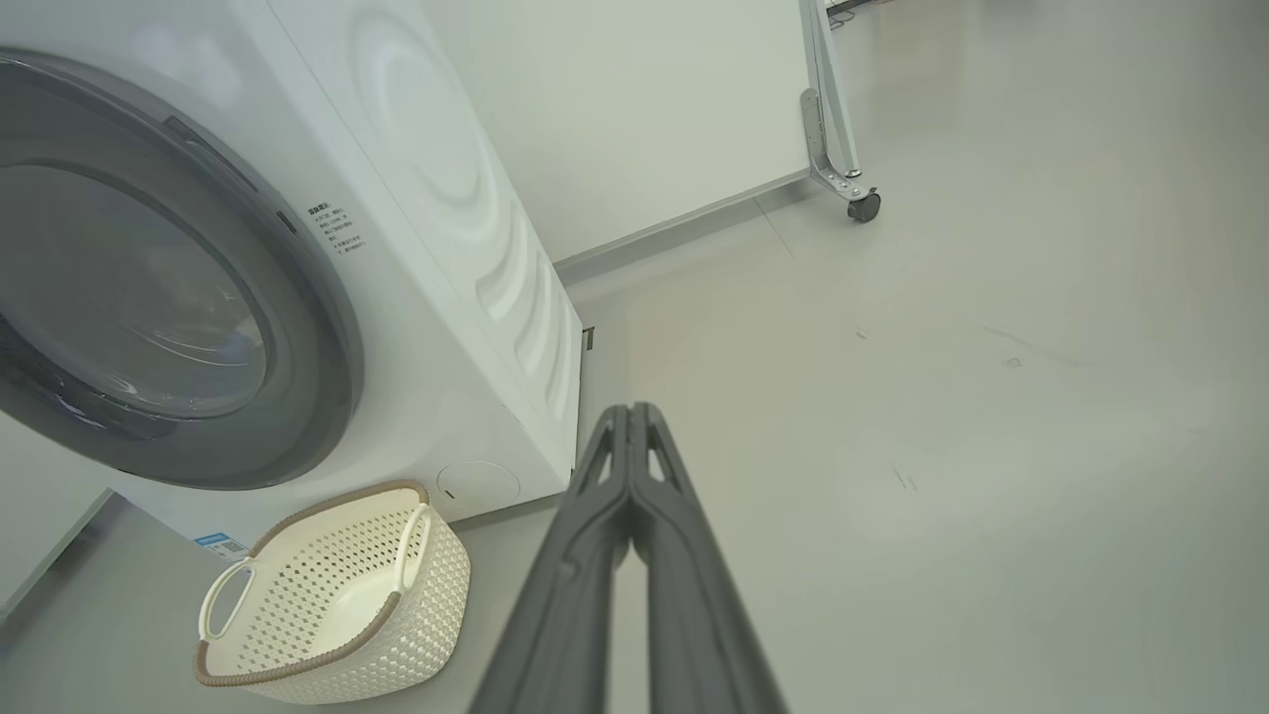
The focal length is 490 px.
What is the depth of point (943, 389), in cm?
61.6
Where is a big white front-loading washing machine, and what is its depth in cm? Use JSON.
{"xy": [292, 328], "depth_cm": 47.6}
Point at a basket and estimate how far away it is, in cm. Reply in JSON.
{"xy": [372, 636], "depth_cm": 47.3}
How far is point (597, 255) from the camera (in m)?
1.233
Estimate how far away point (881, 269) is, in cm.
85.0
